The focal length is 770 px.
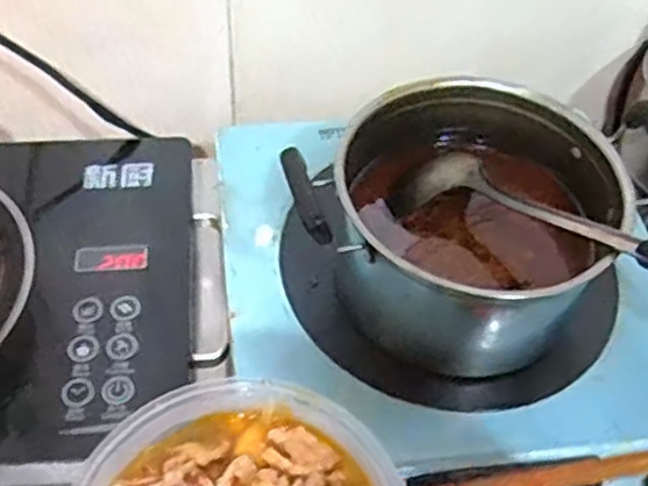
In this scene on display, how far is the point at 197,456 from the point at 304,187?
16.9cm

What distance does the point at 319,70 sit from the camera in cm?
72.1

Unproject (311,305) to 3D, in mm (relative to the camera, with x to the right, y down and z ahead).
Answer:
(-9, 45, 552)

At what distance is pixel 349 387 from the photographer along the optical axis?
1.680ft

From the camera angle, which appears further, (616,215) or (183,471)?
(616,215)

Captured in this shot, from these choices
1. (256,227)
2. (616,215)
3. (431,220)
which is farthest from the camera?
(256,227)

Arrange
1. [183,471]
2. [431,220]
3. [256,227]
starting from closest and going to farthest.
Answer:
[183,471] → [431,220] → [256,227]

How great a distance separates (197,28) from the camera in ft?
2.20

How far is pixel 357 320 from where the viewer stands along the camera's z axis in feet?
1.80

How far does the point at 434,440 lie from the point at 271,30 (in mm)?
384

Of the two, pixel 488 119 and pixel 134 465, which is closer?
pixel 134 465

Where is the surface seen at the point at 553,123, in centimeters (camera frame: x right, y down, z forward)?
(15.8, -8.2, 53.4)

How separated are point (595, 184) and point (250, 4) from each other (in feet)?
1.06

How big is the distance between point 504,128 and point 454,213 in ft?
0.23

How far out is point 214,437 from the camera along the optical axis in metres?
0.35

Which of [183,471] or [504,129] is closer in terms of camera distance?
[183,471]

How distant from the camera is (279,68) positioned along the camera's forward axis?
0.71 meters

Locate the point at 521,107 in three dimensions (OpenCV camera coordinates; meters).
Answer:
(0.138, -0.094, 0.539)

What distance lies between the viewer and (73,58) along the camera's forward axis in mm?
664

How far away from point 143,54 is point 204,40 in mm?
55

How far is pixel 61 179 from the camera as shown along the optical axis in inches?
29.36

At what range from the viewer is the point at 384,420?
1.642 ft
